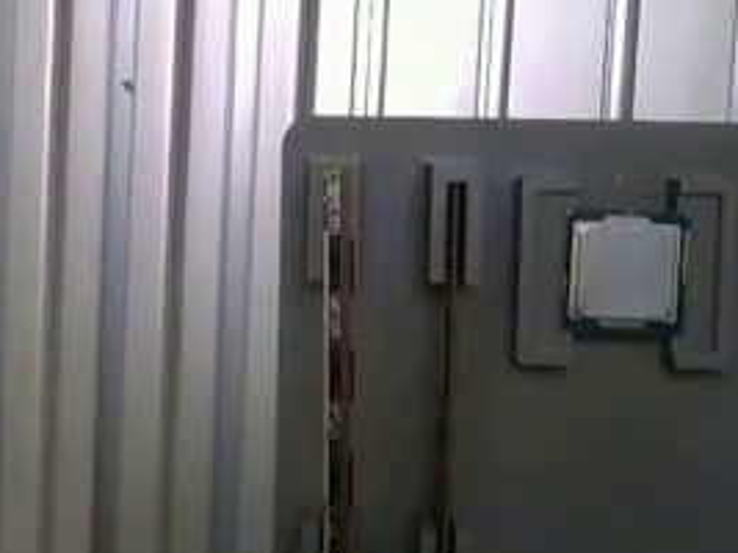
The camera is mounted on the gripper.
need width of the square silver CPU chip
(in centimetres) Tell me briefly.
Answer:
I'd put it at 3.5 centimeters.
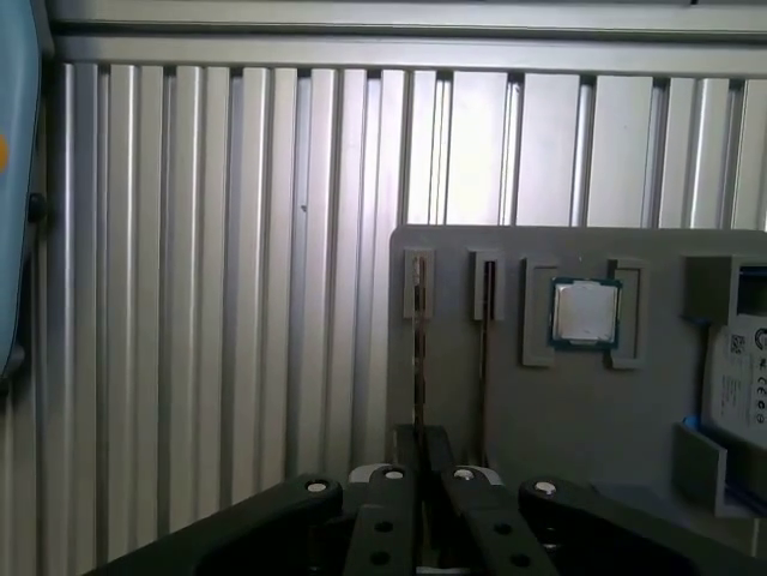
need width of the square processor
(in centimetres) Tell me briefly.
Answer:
I'd put it at 3.5 centimeters.
